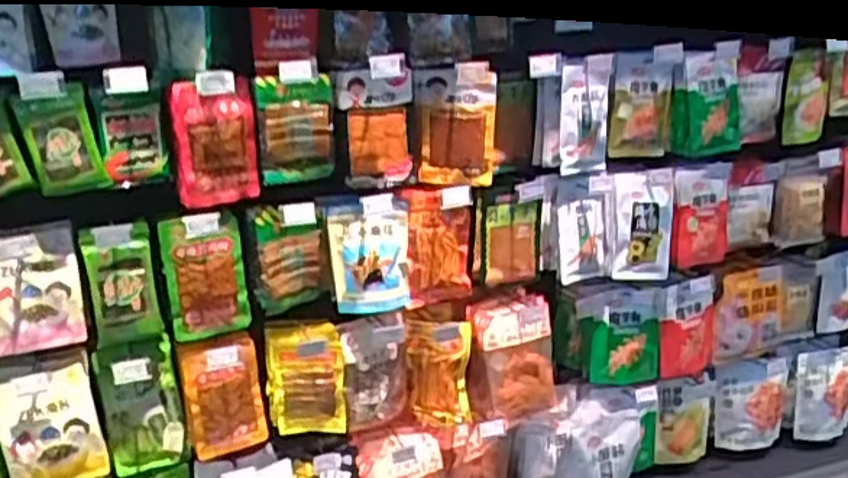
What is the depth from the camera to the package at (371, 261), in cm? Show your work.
Opposite edges: (366, 196), (366, 314)
Real size parallel to the image plane ≈ 28.6 cm
Apparent size = 314 - 196 = 118 px
Focal length ≈ 810 px
Depth = focal length * real size / apparent size = 810 * 28.6 / 118 = 196.3 cm
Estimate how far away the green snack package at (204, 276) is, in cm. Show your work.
Opposite edges: (195, 214), (213, 337)
Real size parallel to the image plane ≈ 27.9 cm
Apparent size = sqrt((213 - 195)^2 + (337 - 214)^2) = 124 px
Depth = focal length * real size / apparent size = 810 * 27.9 / 124 = 182.2 cm
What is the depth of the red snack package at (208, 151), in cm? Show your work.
Opposite edges: (189, 80), (202, 209)
Real size parallel to the image plane ≈ 28.1 cm
Apparent size = sqrt((202 - 189)^2 + (209 - 80)^2) = 130 px
Depth = focal length * real size / apparent size = 810 * 28.1 / 130 = 175.1 cm
